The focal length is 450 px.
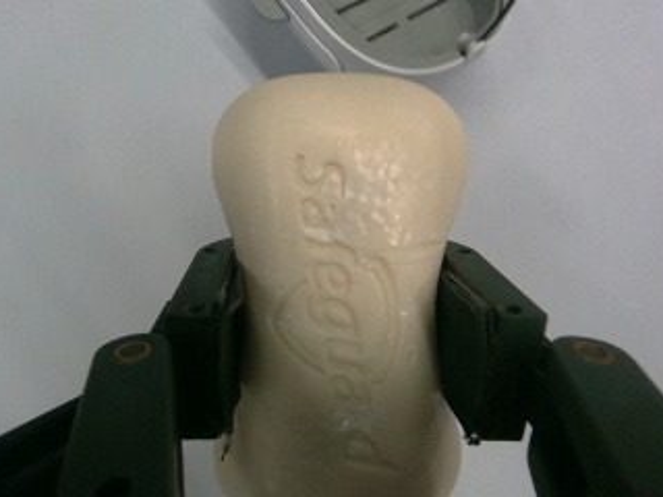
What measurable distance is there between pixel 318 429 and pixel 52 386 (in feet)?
0.561

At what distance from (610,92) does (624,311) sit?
10.3cm

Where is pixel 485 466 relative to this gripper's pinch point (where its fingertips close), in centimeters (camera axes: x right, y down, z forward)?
(6.6, 8.7, 8.4)

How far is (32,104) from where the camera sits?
204mm

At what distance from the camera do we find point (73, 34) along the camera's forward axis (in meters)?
0.210

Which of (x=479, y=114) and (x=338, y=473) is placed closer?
(x=338, y=473)

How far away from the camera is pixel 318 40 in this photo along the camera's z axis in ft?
0.588

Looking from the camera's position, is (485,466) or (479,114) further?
(479,114)

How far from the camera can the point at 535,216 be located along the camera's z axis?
212 millimetres

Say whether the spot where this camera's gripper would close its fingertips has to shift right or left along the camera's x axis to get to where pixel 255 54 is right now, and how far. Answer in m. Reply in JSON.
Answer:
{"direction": "left", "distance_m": 0.036}

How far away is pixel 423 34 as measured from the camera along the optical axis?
0.663 ft

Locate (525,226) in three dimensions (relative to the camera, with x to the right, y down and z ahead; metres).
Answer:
(0.087, -0.010, 0.211)

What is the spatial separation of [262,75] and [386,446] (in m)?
0.186

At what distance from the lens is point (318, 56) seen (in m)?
0.188

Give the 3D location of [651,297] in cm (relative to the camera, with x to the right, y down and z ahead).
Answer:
(14.2, 2.2, 21.1)

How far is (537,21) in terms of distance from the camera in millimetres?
226

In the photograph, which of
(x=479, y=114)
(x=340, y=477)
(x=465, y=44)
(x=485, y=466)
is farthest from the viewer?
(x=479, y=114)

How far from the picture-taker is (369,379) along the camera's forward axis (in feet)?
0.231

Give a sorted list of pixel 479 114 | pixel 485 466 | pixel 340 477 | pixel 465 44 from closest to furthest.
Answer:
pixel 340 477
pixel 465 44
pixel 485 466
pixel 479 114

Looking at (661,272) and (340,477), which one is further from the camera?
(661,272)

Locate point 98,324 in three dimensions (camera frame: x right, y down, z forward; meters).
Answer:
(-0.104, 0.034, 0.193)

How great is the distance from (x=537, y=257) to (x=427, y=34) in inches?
4.37

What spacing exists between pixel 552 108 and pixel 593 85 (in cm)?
2.4

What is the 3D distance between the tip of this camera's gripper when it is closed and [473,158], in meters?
0.130

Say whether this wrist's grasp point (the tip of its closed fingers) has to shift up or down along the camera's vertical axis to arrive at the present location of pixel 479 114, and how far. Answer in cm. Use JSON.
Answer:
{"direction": "up", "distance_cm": 6.9}

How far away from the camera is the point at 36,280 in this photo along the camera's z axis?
193 millimetres

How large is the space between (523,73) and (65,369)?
251 millimetres
